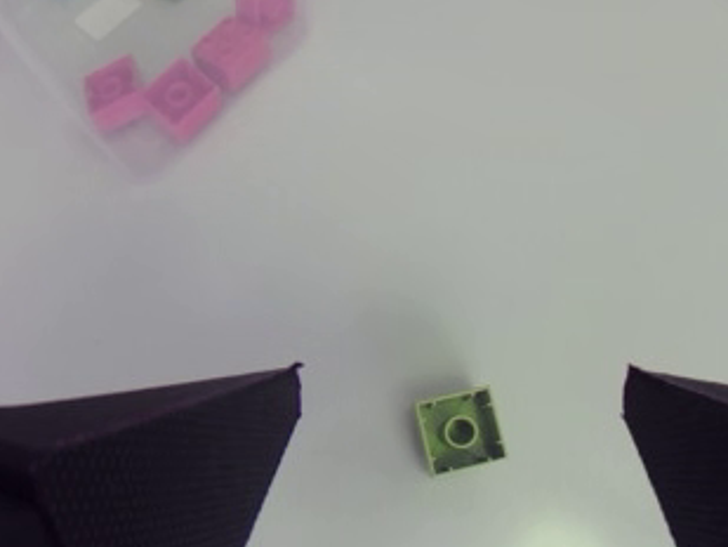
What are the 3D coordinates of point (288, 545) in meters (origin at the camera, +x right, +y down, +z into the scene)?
(-0.052, 0.164, 0.294)

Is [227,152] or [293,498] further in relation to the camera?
[227,152]

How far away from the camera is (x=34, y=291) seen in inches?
15.71

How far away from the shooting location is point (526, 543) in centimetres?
28.3

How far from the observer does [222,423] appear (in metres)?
0.08

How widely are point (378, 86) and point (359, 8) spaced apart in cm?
10.8

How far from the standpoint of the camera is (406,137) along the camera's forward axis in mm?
432

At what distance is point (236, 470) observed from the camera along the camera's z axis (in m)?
0.08

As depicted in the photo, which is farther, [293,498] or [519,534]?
[293,498]

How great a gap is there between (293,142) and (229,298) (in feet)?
0.46

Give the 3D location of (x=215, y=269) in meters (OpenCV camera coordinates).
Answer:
(-0.114, -0.002, 0.400)

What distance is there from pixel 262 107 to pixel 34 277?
0.832 ft

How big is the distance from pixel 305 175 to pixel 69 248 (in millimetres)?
217

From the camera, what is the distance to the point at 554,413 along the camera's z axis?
1.124 feet

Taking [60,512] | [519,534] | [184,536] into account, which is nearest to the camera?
[60,512]

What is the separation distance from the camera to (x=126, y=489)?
0.185 ft

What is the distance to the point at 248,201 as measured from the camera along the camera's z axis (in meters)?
0.42
